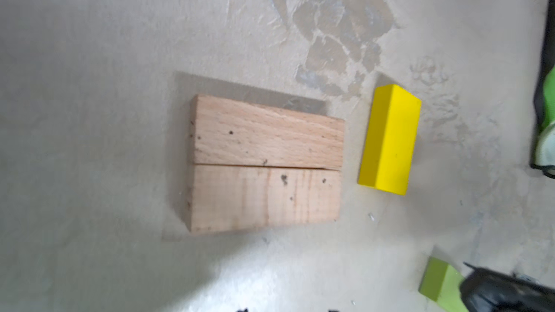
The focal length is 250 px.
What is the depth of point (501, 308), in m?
0.106
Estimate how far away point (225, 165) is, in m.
0.099
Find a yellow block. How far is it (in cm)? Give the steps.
Position in the image: (395, 114)
Opposite edges: (381, 189), (399, 86)
Size in pixels = √((399 - 381)² + (189 - 86)²) = 105 px
Actual size ≈ 6.0 cm
Depth = focal length · actual size / size in pixels = 250 · 6.0 / 105 = 14.3 cm
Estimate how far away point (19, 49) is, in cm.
7.8
